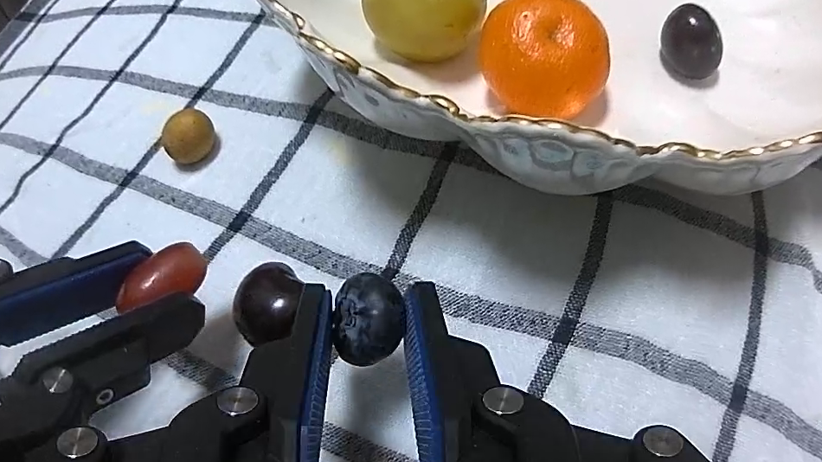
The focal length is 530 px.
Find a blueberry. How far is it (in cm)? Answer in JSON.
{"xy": [369, 318], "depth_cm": 11.3}
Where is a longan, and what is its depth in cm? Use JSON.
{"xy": [189, 137], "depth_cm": 20.6}
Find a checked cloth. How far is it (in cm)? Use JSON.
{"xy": [663, 295], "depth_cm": 14.4}
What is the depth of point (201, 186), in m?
0.21
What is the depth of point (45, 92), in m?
0.27
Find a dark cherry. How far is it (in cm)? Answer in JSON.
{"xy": [266, 301], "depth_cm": 14.8}
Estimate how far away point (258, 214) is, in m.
0.20
